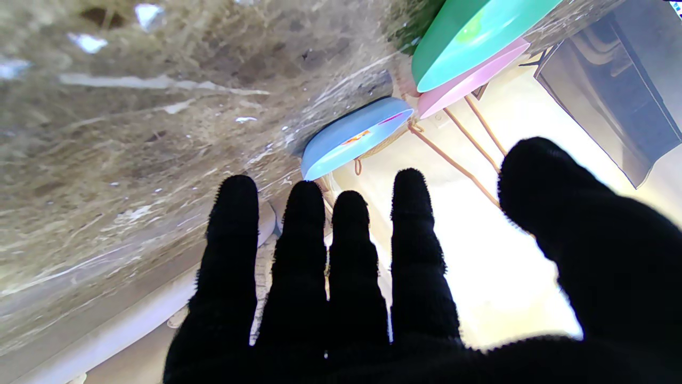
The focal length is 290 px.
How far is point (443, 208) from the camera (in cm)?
65.6
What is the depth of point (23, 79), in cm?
7.7
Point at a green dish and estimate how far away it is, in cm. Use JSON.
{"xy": [453, 32], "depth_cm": 16.4}
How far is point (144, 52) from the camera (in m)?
0.09
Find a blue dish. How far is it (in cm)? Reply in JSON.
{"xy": [363, 128], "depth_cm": 26.8}
